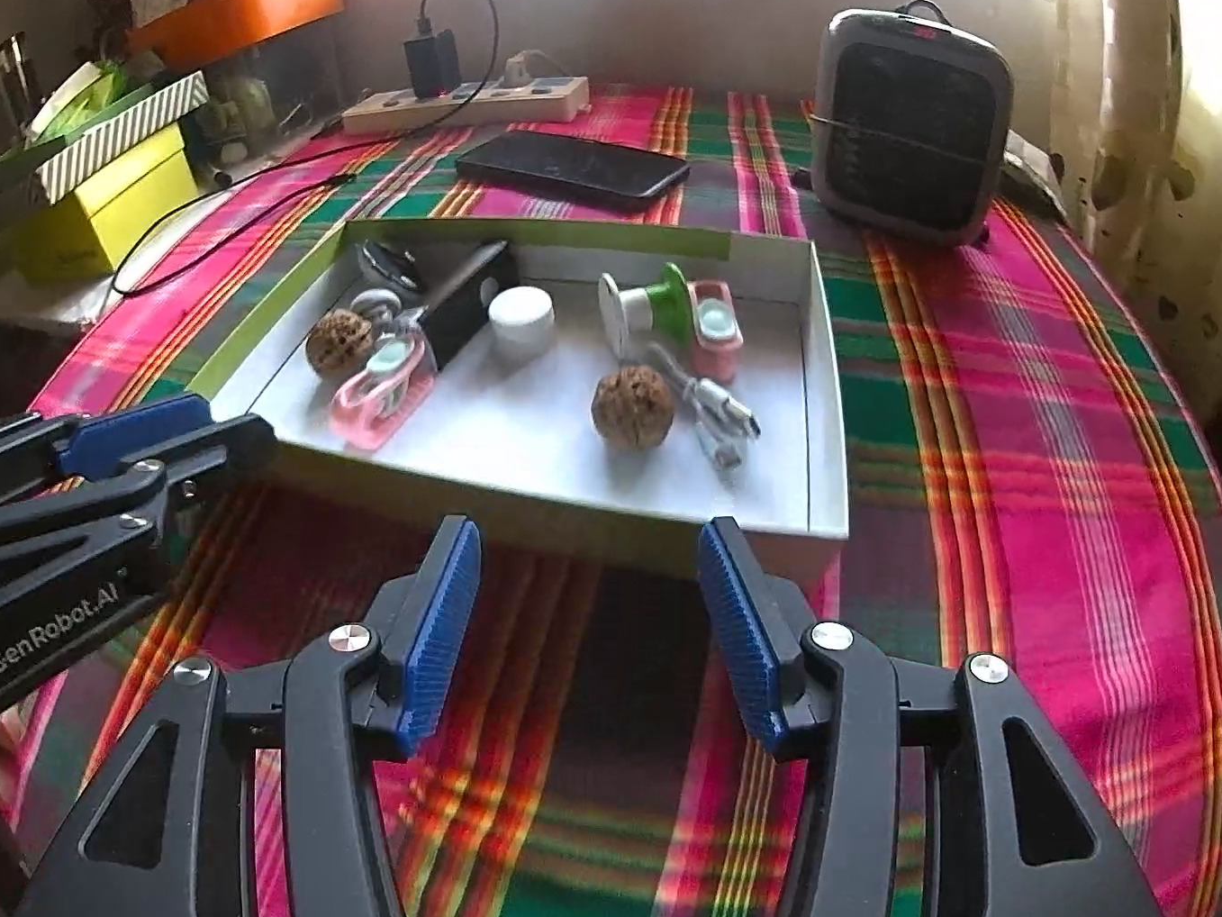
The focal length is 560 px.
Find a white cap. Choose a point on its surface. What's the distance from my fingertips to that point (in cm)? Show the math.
Where the fingertips would meet: pixel (587, 543), depth: about 12.9 cm
White cap: pixel (520, 313), depth: about 22.5 cm
Ahead = object depth - fingertip depth = 22.5 - 12.9 = 9.6 cm
Right of the fingertips: about -2.7 cm
Down from the fingertips: about -6.8 cm
Straight-line distance = sqrt(ahead^2 + right^2 + down^2) = sqrt(9.6^2 + (-2.7)^2 + (-6.8)^2) = 12.1 cm
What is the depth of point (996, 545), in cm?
15.1
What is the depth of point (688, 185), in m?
0.345
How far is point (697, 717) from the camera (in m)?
0.131
